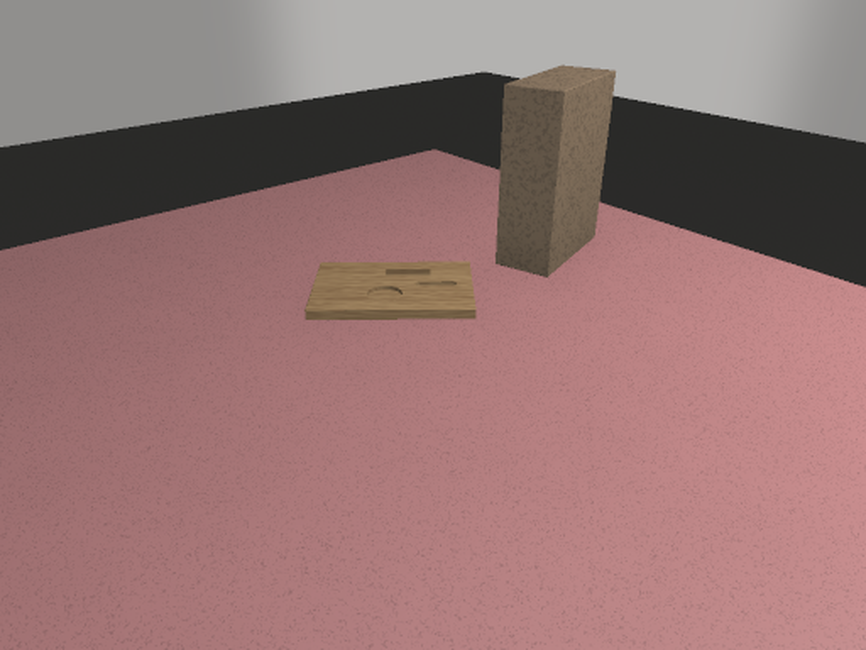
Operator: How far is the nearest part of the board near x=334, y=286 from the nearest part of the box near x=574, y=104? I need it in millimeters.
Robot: about 28mm
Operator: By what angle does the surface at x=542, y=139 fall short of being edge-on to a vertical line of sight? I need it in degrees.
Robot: about 0 degrees
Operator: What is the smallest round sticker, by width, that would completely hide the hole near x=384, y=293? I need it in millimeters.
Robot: about 29mm
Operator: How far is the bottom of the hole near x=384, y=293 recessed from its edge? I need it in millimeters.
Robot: about 4mm
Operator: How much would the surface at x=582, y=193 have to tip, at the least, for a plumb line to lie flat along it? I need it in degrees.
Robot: about 0 degrees
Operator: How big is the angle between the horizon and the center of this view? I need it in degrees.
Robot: about 30 degrees
